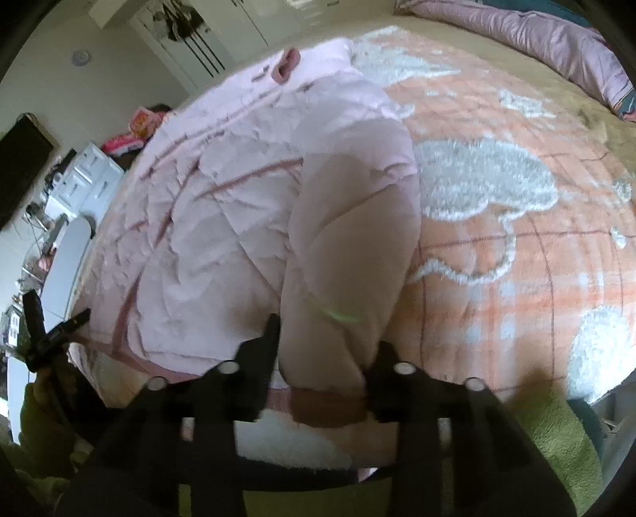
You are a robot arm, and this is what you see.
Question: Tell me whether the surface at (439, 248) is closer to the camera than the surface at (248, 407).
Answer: no

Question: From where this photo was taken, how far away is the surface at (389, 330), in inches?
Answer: about 4.6 inches

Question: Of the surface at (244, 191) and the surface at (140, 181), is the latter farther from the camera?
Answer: yes

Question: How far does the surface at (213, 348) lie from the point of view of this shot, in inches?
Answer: about 4.8 inches

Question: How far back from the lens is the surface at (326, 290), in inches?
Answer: about 3.9 inches

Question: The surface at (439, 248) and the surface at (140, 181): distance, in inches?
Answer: about 22.5 inches

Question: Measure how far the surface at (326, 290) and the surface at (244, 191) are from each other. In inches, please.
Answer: about 5.0 inches

